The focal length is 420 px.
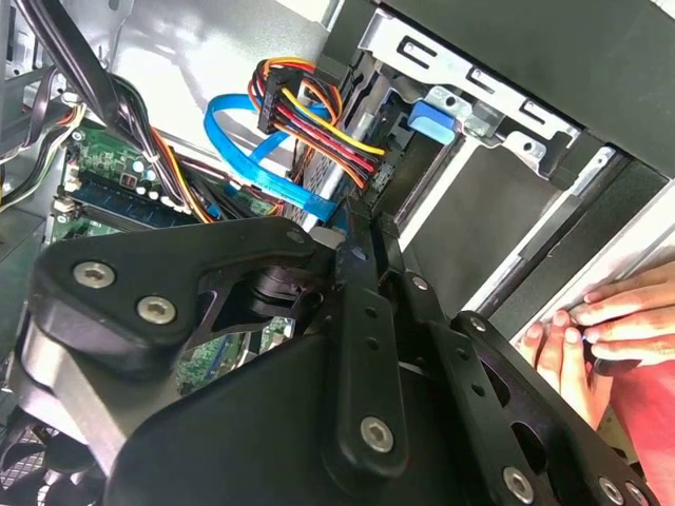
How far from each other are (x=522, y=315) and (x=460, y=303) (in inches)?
1.78

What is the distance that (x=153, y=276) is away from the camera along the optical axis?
0.079m

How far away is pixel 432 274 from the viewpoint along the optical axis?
267 mm

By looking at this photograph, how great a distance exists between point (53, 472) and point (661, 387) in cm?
67.2

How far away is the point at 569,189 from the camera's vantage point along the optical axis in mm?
157

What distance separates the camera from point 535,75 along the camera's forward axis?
128 millimetres

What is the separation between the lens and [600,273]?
0.402m

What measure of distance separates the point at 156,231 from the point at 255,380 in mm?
39

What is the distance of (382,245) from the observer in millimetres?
144

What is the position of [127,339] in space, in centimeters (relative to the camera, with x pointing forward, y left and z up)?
(6.7, 3.4, -1.5)

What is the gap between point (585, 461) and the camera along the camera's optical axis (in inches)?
3.35

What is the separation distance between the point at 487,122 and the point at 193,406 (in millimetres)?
138

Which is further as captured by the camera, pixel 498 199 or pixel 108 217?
pixel 108 217

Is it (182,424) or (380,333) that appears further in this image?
(380,333)

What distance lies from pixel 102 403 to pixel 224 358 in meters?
0.316

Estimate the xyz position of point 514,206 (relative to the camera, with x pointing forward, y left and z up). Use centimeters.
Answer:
(21.0, -9.0, 2.2)

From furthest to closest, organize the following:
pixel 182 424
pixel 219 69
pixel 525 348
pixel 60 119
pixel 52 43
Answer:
1. pixel 525 348
2. pixel 219 69
3. pixel 60 119
4. pixel 52 43
5. pixel 182 424

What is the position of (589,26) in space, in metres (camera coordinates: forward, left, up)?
(0.121, -0.074, 0.065)

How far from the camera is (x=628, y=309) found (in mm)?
372

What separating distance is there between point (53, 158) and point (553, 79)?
0.318 meters

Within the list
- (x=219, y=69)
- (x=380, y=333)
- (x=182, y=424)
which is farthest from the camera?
(x=219, y=69)

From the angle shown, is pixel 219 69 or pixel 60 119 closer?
pixel 60 119

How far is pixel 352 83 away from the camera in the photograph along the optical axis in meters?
0.213
